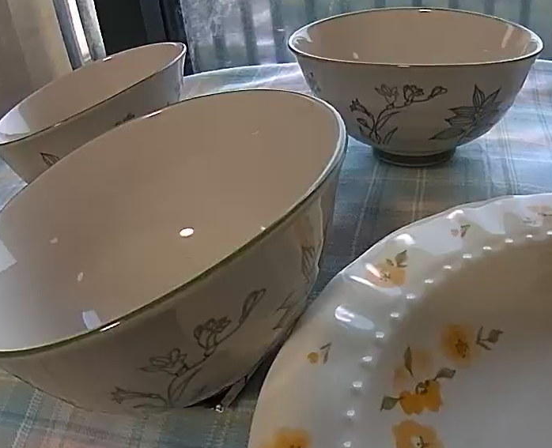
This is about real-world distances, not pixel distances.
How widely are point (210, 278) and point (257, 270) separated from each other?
0.45 inches

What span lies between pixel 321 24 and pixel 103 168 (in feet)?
0.510

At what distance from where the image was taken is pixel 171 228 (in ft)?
0.601

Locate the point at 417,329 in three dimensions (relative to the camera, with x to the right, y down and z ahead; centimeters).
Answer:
(4.0, 2.9, 12.9)

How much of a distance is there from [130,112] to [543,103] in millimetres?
262

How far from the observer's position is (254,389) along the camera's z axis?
0.155 m

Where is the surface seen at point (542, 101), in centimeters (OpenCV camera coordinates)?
(17.7, -9.7, 30.0)

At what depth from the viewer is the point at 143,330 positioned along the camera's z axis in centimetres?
9.1

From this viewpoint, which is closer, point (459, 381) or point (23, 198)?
point (459, 381)

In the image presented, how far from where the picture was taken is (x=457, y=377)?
12.8 centimetres

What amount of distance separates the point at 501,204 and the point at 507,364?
2.29 inches

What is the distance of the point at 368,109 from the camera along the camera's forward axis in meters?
0.210

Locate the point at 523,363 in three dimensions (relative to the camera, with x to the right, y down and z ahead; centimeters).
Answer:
(7.5, 4.1, 13.0)

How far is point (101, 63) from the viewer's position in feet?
1.035

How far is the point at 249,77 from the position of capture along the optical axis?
400 millimetres

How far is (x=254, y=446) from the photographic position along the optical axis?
10.4 centimetres

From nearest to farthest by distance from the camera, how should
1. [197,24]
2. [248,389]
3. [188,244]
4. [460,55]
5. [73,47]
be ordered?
[248,389], [188,244], [460,55], [197,24], [73,47]

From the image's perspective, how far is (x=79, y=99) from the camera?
310 mm

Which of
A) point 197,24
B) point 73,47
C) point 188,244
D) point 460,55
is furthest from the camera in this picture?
point 73,47

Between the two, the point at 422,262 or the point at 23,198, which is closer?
the point at 422,262

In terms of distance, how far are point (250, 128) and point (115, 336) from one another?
10.0 centimetres

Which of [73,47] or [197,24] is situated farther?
[73,47]

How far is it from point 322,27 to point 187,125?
0.421 feet
